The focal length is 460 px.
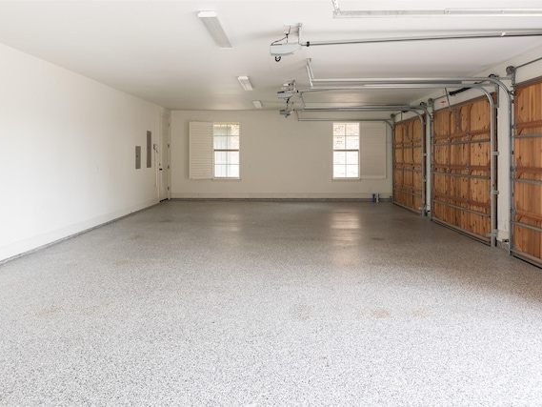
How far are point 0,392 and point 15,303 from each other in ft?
5.74

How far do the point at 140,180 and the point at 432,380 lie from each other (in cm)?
946

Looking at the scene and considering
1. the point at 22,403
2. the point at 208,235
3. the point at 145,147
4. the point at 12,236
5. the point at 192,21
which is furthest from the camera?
the point at 145,147

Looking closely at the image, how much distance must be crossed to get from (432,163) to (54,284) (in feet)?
23.3

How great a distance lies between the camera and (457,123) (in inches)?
303

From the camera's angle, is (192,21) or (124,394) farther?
(192,21)

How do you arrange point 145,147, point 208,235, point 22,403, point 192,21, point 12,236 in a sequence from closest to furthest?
point 22,403 < point 192,21 < point 12,236 < point 208,235 < point 145,147

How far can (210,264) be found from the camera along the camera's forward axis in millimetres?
5392

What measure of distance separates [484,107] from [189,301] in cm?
530

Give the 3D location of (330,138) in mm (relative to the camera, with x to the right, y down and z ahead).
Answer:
(1700, -1862, 13077)

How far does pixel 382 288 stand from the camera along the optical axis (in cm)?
433

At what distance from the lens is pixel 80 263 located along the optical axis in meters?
5.51

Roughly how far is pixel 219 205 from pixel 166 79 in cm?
475

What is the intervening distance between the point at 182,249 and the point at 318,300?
113 inches

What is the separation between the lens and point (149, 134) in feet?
37.4

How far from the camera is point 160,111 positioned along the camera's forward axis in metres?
12.3

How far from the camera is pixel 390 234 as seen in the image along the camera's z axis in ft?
24.3

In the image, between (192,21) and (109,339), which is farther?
(192,21)

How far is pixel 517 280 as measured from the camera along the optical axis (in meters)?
4.57

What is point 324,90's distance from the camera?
313 inches

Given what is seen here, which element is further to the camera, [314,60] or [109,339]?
[314,60]

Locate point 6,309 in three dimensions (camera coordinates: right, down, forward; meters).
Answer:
(-2.17, 0.87, 3.81)

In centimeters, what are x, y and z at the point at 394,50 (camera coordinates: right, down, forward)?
(159, -196, 582)
